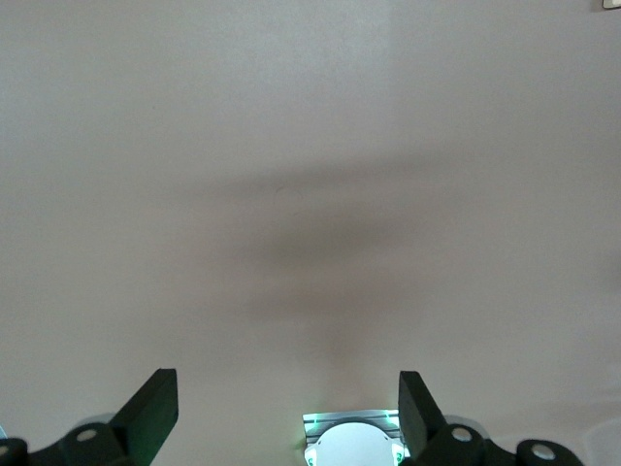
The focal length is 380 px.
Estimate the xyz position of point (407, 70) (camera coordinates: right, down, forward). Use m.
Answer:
(0.117, -0.209, 0.469)

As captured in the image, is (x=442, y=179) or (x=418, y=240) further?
(x=418, y=240)

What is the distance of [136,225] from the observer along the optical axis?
553 mm

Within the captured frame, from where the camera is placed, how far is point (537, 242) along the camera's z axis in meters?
0.551

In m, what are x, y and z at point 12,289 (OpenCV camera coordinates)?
(-0.482, 0.084, 0.596)

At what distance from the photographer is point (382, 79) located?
0.474 meters

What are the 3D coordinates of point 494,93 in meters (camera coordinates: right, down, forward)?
(0.231, -0.183, 0.477)

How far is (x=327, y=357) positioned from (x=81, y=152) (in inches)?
19.10

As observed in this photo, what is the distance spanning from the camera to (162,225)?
1.811ft

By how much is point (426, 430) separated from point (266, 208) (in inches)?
17.71

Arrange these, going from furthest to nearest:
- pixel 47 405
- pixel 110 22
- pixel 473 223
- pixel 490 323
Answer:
pixel 47 405
pixel 490 323
pixel 473 223
pixel 110 22

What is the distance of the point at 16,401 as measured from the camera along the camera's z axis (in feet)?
2.241

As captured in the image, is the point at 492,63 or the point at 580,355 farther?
the point at 580,355

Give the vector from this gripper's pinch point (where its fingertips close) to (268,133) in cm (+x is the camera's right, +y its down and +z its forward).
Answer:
(-5.0, -20.1, 33.7)

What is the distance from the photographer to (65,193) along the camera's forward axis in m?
0.537

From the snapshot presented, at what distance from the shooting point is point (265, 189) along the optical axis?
530mm

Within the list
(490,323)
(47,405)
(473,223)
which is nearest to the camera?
(473,223)

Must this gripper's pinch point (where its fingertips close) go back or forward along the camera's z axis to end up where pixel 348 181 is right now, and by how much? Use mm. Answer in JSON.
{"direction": "forward", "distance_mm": 359}

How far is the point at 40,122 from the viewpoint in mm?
500

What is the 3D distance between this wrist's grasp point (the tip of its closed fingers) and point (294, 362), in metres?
0.500

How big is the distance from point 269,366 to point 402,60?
0.511 m

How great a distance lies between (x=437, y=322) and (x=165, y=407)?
0.537 metres

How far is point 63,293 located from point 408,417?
0.636 m

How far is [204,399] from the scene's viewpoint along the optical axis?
2.215 feet

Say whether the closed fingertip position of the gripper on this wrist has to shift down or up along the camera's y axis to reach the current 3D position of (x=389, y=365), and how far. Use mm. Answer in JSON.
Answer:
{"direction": "down", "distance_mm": 156}

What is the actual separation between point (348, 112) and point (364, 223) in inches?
6.17

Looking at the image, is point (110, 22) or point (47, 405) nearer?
point (110, 22)
